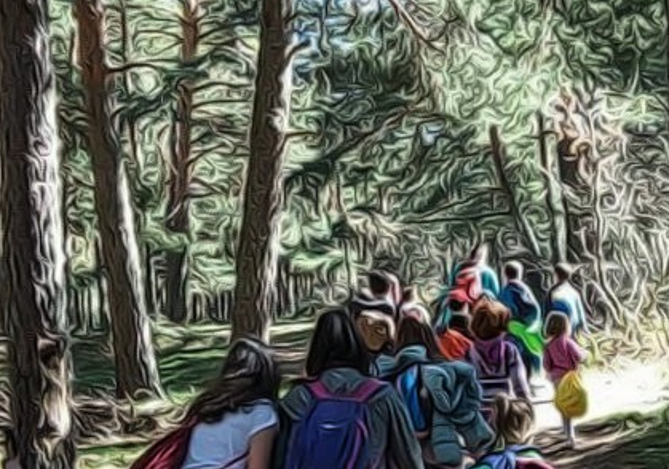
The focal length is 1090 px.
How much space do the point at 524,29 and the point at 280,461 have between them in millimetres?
8841

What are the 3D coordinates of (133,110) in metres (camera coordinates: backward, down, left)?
(-17.58, -1.94, 3.15)

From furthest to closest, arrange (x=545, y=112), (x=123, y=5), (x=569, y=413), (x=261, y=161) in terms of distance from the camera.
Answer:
(x=123, y=5) > (x=545, y=112) > (x=261, y=161) > (x=569, y=413)

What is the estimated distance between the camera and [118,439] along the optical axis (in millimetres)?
12326

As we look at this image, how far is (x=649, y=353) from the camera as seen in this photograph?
49.6ft

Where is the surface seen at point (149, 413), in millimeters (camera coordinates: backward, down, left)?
(-13645, 2236, 2286)

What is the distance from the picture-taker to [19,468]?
4.09m

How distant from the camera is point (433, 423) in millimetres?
5976

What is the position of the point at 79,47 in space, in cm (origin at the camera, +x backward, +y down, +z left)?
(-1487, -248, 337)

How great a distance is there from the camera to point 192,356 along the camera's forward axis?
2112 centimetres

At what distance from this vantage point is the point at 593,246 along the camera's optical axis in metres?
17.5

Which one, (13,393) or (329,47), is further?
(329,47)

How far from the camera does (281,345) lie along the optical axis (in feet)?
78.1

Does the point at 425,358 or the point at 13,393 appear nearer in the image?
the point at 425,358

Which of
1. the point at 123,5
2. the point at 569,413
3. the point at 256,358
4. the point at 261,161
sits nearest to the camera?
the point at 256,358

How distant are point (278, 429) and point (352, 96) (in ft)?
35.6

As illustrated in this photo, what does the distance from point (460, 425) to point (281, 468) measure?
1842 mm

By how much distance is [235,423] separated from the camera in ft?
14.2

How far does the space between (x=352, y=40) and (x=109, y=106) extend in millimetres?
3391

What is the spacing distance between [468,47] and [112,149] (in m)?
5.07

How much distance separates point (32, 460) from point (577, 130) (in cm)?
1259

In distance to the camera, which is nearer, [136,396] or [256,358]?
[256,358]

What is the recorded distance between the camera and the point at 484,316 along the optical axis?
7646 millimetres
